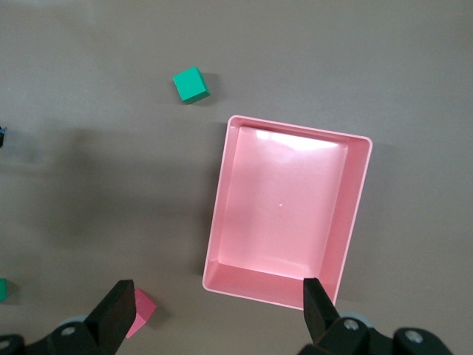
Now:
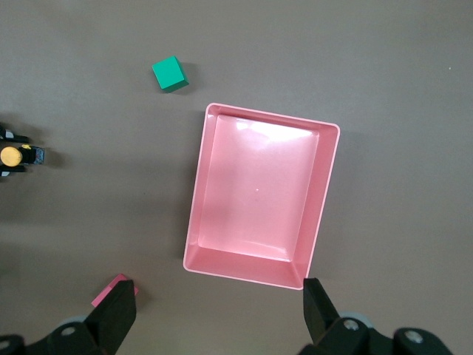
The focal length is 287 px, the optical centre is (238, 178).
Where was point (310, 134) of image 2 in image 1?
[338, 147]
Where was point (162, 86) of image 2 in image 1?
[183, 98]
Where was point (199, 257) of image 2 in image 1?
[219, 275]
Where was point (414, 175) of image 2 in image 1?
[454, 191]
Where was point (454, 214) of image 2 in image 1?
out of view
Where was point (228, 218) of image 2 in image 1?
[249, 234]
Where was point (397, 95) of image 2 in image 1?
[435, 104]
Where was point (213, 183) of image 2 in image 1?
[234, 197]
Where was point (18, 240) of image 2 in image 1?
[40, 252]
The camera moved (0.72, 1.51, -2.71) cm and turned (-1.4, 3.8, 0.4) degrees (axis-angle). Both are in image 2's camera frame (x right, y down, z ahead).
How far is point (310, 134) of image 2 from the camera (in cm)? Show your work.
In image 1: (338, 147)
Lens distortion: small
Without the rotation = (338, 147) rotated by (1.4, -3.8, -0.4) degrees = (317, 140)
Shift in x = 317 - 310 = 7 px, too small to triangulate
Estimated depth ≈ 60.1 cm
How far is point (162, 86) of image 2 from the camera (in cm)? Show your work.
In image 1: (183, 98)
Lens distortion: small
Without the rotation = (183, 98) rotated by (1.4, -3.8, -0.4) degrees = (162, 90)
Shift in y = 90 - 86 = 4 px, too small to triangulate
Estimated depth ≈ 55.1 cm
